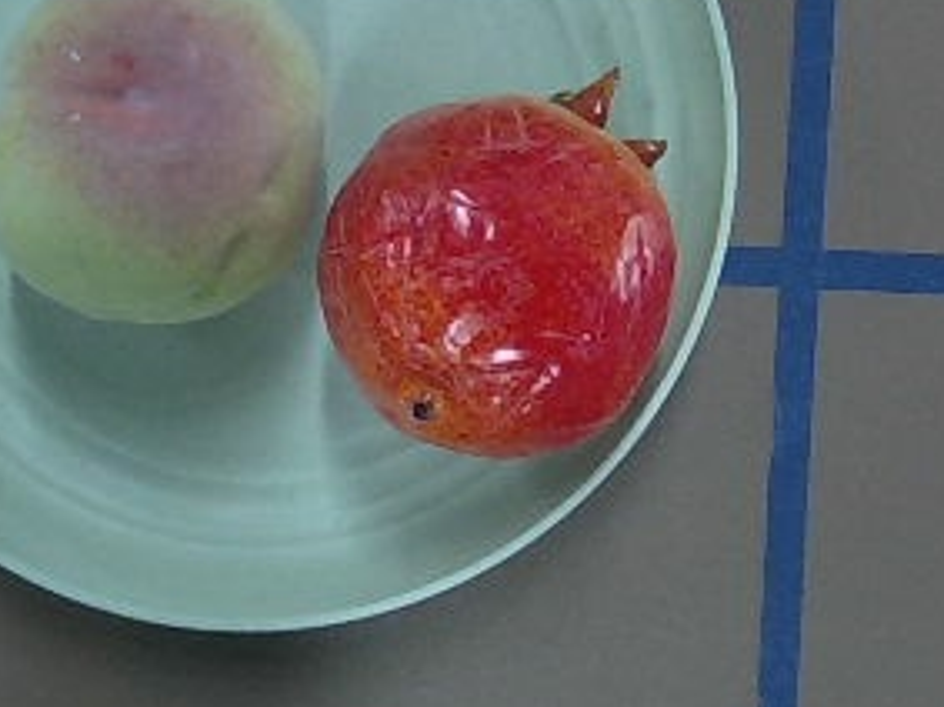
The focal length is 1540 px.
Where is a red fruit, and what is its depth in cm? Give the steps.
Pixel: (502, 238)
Edge pixels: (467, 101), (538, 450)
Apparent size = √((538 − 467)² + (450 − 101)²) = 356 px
Real size ≈ 7.4 cm
Depth = focal length × real size ÷ apparent size = 1540 × 7.4 ÷ 356 = 32.0 cm
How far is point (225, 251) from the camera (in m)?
0.323
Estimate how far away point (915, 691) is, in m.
0.390
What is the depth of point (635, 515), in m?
0.391
